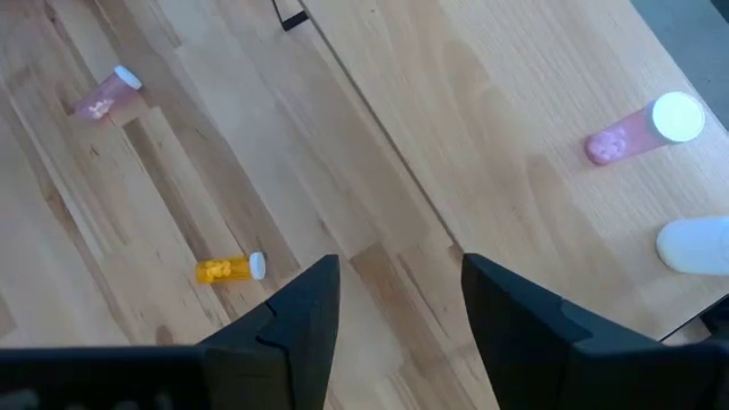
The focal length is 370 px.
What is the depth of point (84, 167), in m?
0.38
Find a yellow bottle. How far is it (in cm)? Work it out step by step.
Location: (242, 268)
Opposite edges: (195, 270), (265, 265)
Apparent span = √((265 - 195)² + (270 - 265)²) = 70 px
Physical span ≈ 6.8 cm
Distance = focal length × physical span / apparent span = 370 × 6.8 / 70 = 35.9 cm
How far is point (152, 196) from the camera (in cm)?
38.2
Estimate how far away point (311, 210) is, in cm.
38.5
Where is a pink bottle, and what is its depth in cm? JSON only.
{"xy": [669, 121], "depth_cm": 18.2}
